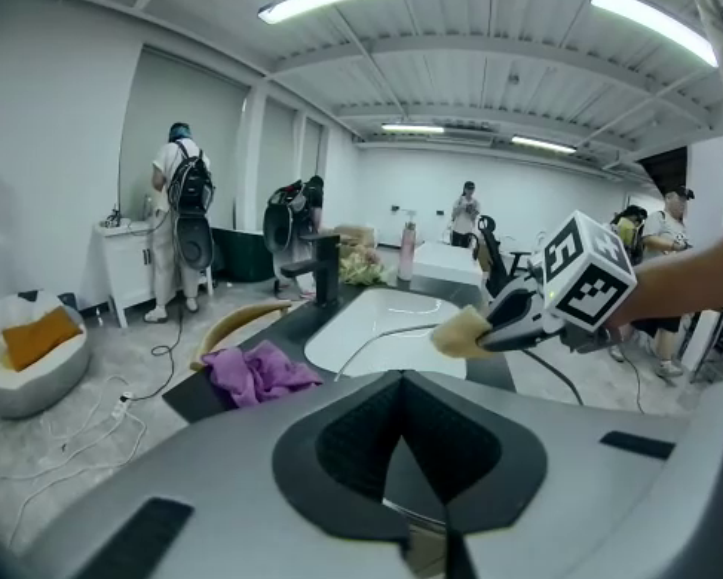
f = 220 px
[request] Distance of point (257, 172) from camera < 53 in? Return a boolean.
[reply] false
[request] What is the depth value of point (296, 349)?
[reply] 407 mm
